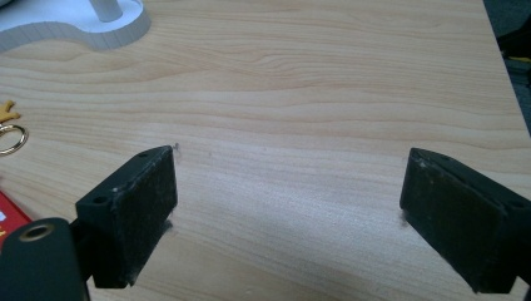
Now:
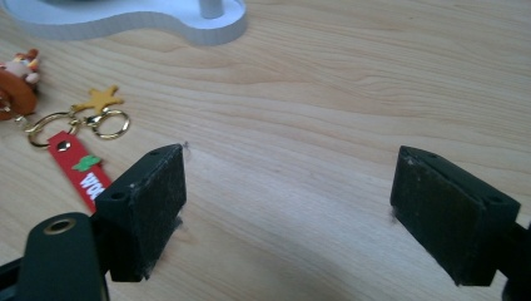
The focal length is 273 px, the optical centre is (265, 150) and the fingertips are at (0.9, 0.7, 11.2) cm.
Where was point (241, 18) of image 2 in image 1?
[139, 16]
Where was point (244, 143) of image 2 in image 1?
[146, 136]
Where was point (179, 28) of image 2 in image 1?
[78, 35]
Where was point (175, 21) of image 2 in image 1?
[73, 29]
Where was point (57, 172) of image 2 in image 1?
out of view
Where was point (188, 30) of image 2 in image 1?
[87, 36]
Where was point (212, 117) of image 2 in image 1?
[114, 117]
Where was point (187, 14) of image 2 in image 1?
[84, 20]
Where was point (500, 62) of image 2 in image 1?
[386, 26]
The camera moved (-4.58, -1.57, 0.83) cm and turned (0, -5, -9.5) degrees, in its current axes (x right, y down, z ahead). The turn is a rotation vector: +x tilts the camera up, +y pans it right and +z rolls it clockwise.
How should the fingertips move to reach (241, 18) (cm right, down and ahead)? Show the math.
In image 1: (139, 16)
Lens distortion: small
With the camera's turn undone = (139, 16) rotated by (0, 5, 9.5) degrees = (189, 4)
Parallax in x = 189 - 241 = -52 px
Pixels from centre = 189 - 265 = -76 px
Depth = (focal length * move right - pixels from centre * move ahead) / parallax = (273 * (-4.58) - (-76) * 0.83) / (-52) = (-1250.34 - (-63.08)) / (-52) = -1187.26 / (-52) = 22.8 cm
Right of the camera = (x - centre x) * depth / focal length = (241 - 265) * 22.8 / 273 = -2.0 cm
Down from the camera = (y - centre y) * depth / focal length = (18 - 150) * 22.8 / 273 = -11.0 cm
From the fingertips = (right, down, depth) - fingertips = (-2.0, -11.0, 22.8) - (0.9, 0.7, 11.2) = (-2.9, -11.7, 11.6) cm
Between the fingers? no
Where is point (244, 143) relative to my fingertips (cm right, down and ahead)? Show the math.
In image 1: (146, 136)
Lens distortion: small
With the camera's turn undone = (146, 136) rotated by (0, 5, 9.5) degrees = (177, 120)
Parallax in x = 177 - 244 = -67 px
Pixels from centre = 177 - 265 = -88 px
Depth = (focal length * move right - pixels from centre * move ahead) / parallax = (273 * (-4.58) - (-88) * 0.83) / (-67) = (-1250.34 - (-73.04)) / (-67) = -1177.3 / (-67) = 17.6 cm
Right of the camera = (x - centre x) * depth / focal length = (244 - 265) * 17.6 / 273 = -1.4 cm
Down from the camera = (y - centre y) * depth / focal length = (143 - 150) * 17.6 / 273 = -0.5 cm
From the fingertips = (right, down, depth) - fingertips = (-1.4, -0.5, 17.6) - (0.9, 0.7, 11.2) = (-2.3, -1.2, 6.4) cm
Between the fingers? no
